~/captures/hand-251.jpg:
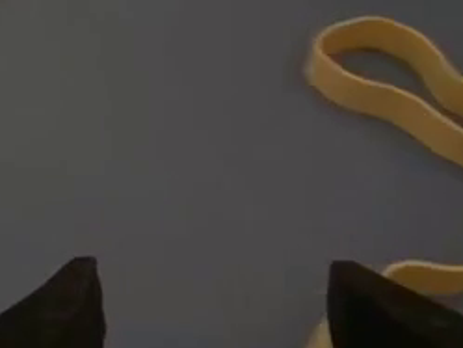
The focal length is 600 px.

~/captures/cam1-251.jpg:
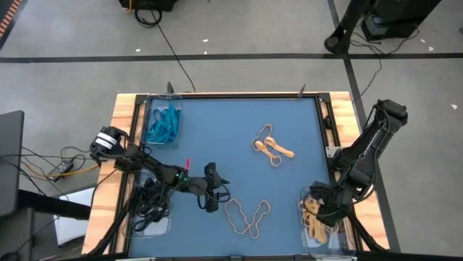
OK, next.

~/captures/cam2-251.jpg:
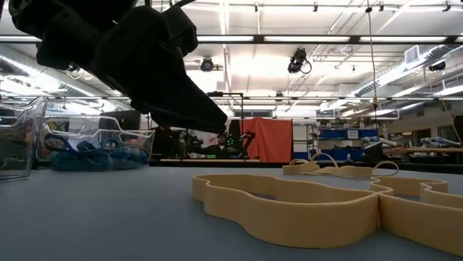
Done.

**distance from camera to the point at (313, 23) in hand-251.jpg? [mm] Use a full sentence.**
The distance between the camera and the point at (313, 23) in hand-251.jpg comes out to 278 mm.

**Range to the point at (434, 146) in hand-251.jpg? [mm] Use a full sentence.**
From the lens, the point at (434, 146) in hand-251.jpg is about 235 mm away.

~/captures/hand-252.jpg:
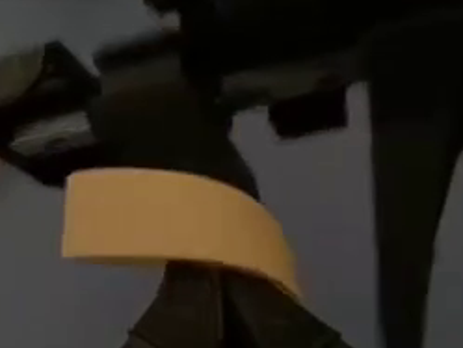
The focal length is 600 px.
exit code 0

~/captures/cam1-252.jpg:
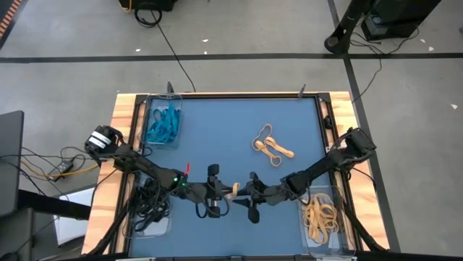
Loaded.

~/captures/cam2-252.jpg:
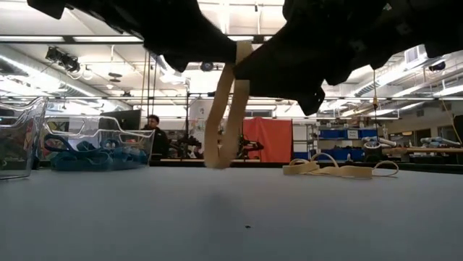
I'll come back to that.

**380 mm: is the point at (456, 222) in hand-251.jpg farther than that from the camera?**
No

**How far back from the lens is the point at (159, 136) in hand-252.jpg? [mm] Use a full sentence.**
The distance between the camera and the point at (159, 136) in hand-252.jpg comes out to 146 mm.

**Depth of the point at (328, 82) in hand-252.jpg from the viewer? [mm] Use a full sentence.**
The point at (328, 82) in hand-252.jpg is at a depth of 160 mm.

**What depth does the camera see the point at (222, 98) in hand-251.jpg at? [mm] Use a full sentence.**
From where the picture was taken, the point at (222, 98) in hand-251.jpg is about 238 mm away.

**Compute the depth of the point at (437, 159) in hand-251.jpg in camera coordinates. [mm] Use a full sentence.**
Looking through the camera, the point at (437, 159) in hand-251.jpg is about 235 mm away.

